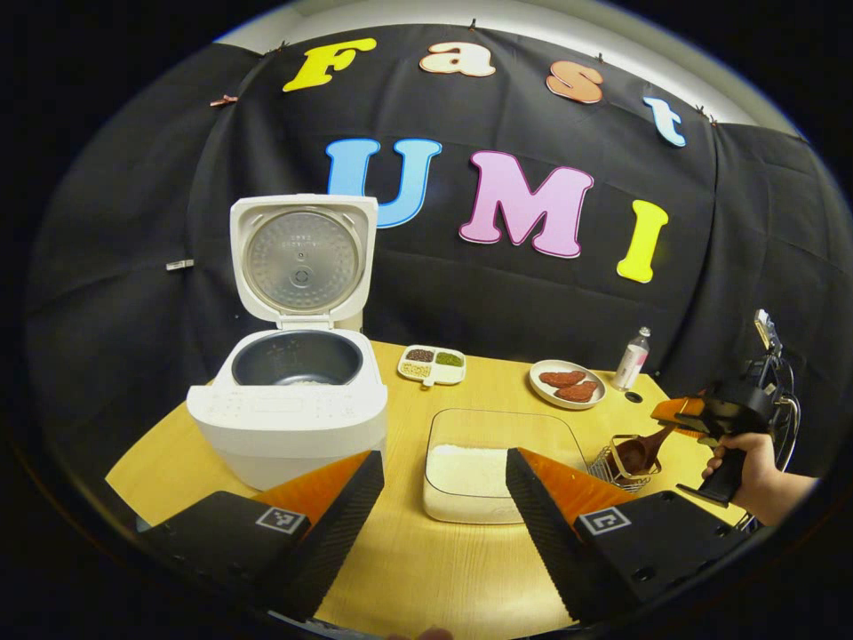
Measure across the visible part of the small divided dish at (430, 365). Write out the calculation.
True span: about 16.4 cm
Edges: (397, 363), (465, 370)
Span in the image = sqrt((465 - 397)^2 + (370 - 363)^2) = 68 px
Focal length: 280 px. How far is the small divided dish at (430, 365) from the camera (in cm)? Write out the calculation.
Distance = focal length * true span / span in the image = 280 * 16.4 / 68 = 67.5 cm
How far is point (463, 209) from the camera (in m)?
0.688
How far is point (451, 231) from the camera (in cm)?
71.4
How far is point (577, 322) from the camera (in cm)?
78.0
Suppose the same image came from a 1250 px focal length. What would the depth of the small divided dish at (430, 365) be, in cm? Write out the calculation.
Distance = focal length * true span / span in the image = 1250 * 16.4 / 68 = 301.5 cm
